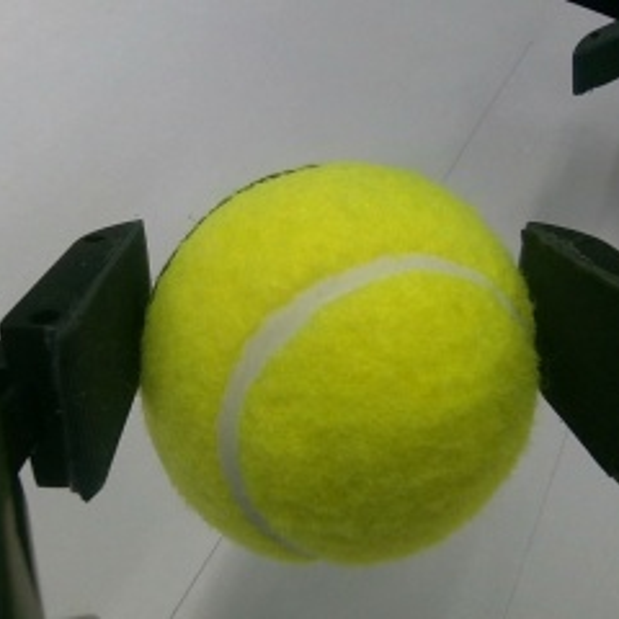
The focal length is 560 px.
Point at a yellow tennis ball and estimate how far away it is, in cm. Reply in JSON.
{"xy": [336, 359], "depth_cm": 7.7}
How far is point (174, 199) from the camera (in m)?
0.250
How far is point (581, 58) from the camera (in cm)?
22.9
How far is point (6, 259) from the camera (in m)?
0.224
